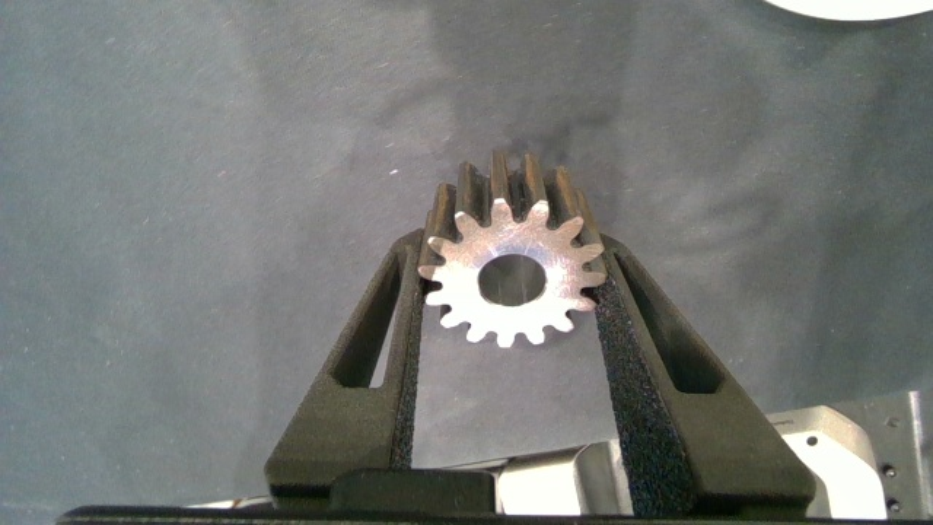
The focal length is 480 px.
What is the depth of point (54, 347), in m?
0.20
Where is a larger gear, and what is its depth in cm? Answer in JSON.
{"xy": [513, 245], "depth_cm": 10.0}
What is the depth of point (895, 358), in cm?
21.0
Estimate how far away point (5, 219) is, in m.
0.17
